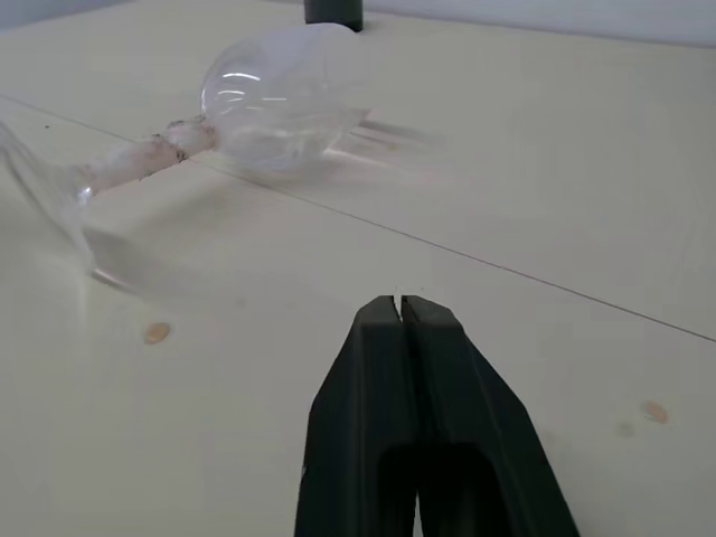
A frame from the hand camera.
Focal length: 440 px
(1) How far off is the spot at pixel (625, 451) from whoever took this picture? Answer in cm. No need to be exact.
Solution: 12cm.
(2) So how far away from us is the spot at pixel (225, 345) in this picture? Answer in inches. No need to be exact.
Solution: 6in.
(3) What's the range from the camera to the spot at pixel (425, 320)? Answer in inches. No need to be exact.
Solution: 3in.
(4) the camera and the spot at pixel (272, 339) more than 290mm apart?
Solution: Nope.
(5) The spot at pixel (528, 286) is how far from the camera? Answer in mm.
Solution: 178mm.
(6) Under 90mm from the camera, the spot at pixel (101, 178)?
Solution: Nope.
